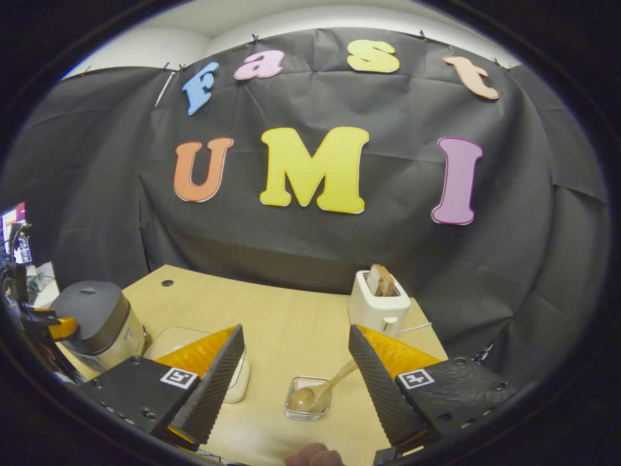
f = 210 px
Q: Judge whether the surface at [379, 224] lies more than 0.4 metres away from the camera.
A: yes
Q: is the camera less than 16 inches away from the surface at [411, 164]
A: no
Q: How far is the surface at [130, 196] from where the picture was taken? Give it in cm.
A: around 82.6 centimetres
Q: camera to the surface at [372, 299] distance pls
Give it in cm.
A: around 45.2 centimetres
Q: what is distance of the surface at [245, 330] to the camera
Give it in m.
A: around 0.507 metres
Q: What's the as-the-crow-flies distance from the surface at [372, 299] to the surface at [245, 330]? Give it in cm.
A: around 35.2 centimetres
